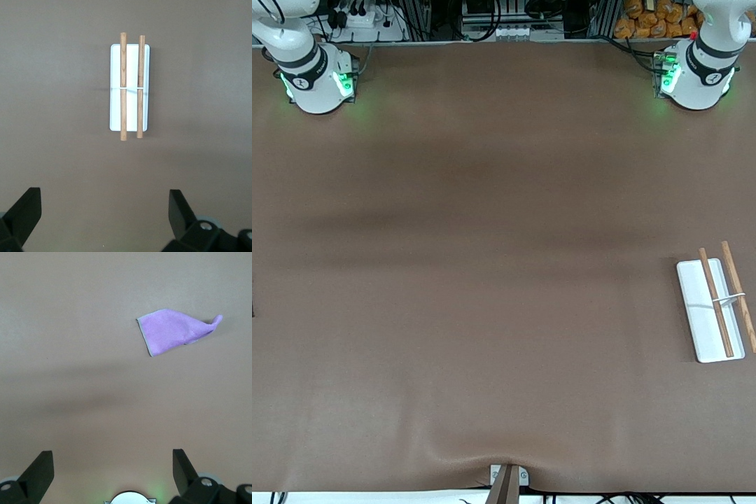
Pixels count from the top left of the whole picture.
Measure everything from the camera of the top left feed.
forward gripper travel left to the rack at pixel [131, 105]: 423 mm
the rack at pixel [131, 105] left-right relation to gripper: right
